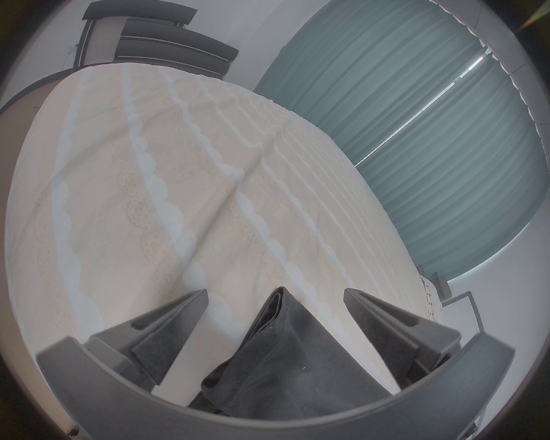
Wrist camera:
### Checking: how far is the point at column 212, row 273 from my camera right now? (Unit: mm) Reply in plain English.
From the lens, the point at column 212, row 273 is about 93 millimetres away.

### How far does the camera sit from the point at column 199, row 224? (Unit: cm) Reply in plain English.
Seen from the camera, the point at column 199, row 224 lies at a depth of 10.2 centimetres.

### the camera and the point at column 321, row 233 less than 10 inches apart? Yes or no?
yes

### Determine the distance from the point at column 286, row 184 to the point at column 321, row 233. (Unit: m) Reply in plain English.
From the point at column 286, row 184 to the point at column 321, row 233 it is 0.085 metres.

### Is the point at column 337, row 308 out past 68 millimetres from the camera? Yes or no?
yes

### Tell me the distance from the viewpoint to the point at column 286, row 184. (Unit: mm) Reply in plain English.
Seen from the camera, the point at column 286, row 184 lies at a depth of 209 millimetres.

